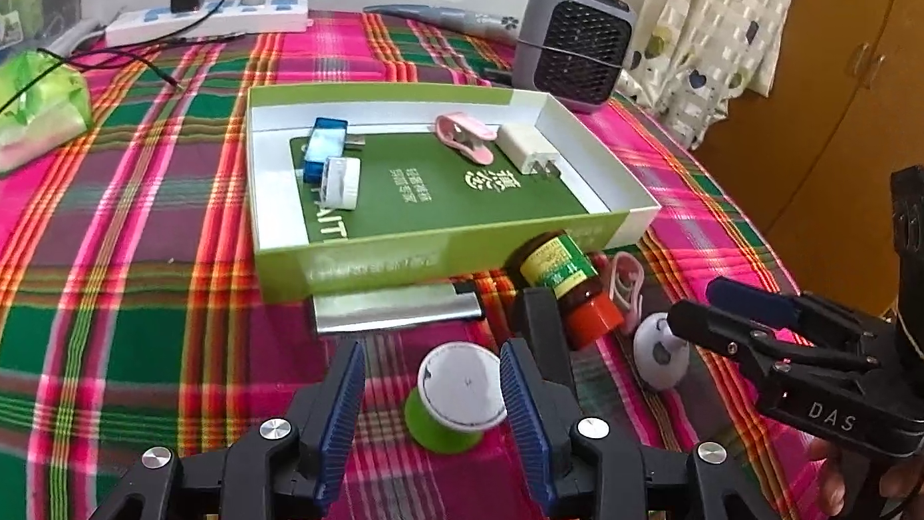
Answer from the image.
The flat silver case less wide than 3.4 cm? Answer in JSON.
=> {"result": true}
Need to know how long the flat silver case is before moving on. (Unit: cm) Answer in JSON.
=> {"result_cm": 7.4}
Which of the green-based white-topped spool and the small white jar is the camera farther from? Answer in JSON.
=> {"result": "small white jar"}
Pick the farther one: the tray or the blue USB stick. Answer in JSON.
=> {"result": "blue USB stick"}
